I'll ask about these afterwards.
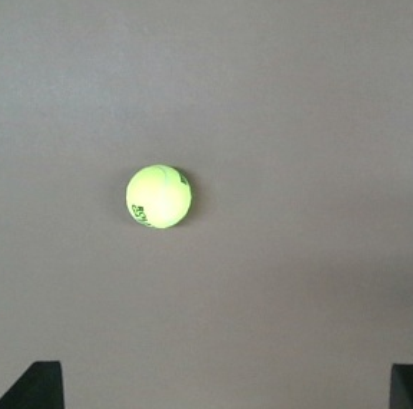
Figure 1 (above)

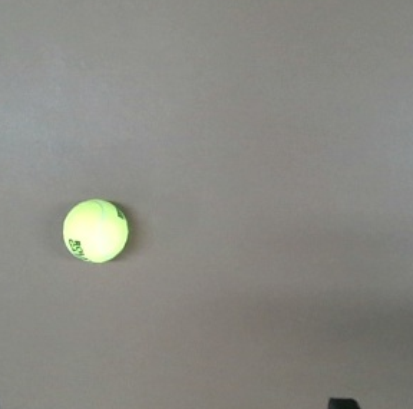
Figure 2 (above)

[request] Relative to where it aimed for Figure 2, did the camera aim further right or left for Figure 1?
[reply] left
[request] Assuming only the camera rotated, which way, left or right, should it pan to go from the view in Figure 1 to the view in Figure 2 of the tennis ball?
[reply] right
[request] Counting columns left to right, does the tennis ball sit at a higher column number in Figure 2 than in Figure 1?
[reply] no
